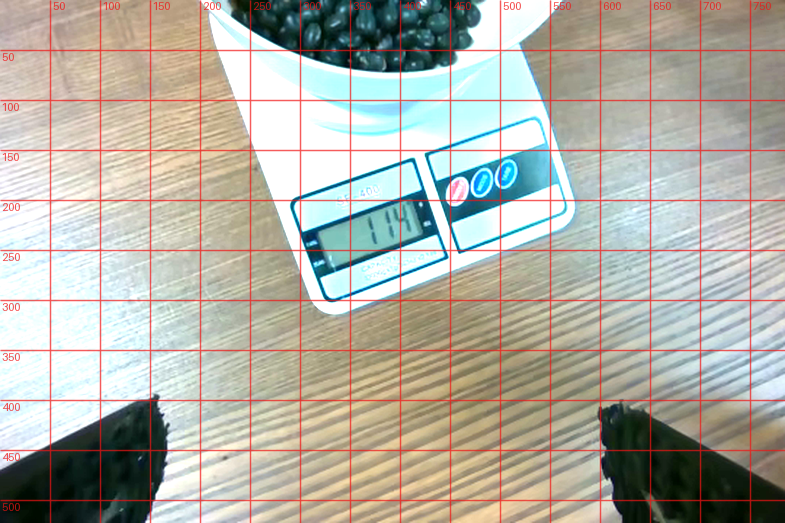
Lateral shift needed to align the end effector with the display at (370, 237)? left by 0.012 m
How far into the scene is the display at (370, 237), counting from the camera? 0.239 m
